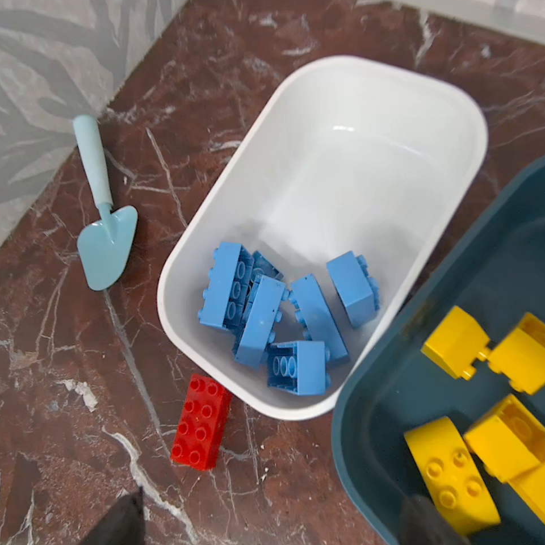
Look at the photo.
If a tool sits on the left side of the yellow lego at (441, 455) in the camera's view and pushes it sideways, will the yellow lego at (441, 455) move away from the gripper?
Yes
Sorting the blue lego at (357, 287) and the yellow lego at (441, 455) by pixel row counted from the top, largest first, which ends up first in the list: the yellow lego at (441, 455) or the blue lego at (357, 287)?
The yellow lego
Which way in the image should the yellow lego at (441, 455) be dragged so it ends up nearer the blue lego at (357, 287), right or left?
Left
